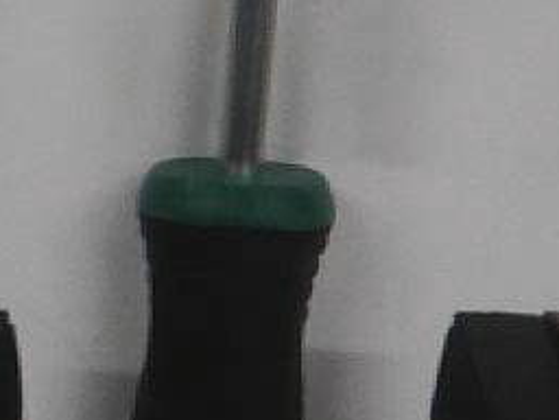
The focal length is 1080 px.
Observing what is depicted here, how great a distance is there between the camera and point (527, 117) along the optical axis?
0.155 m

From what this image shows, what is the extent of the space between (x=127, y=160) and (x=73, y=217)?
1.1cm

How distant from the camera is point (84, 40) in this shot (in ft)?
0.486

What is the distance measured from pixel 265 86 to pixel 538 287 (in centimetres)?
5.1

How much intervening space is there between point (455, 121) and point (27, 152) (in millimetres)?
61

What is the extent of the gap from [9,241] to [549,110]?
0.260 ft

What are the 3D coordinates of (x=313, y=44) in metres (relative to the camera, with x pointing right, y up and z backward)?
(0.005, 0.023, -0.150)

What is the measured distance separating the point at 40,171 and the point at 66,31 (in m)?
0.020

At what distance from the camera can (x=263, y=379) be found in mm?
142

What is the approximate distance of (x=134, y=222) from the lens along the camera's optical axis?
0.155 m

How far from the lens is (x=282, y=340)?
0.142 meters

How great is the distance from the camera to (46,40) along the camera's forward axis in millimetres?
148

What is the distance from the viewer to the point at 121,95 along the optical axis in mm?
150

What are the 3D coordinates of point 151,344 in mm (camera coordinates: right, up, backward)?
(-17, -18, -145)

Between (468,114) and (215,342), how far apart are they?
49 mm

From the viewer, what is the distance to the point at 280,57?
0.150m

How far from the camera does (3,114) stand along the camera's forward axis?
0.492 feet

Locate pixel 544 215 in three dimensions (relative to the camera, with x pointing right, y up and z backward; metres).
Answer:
(0.038, -0.001, -0.158)
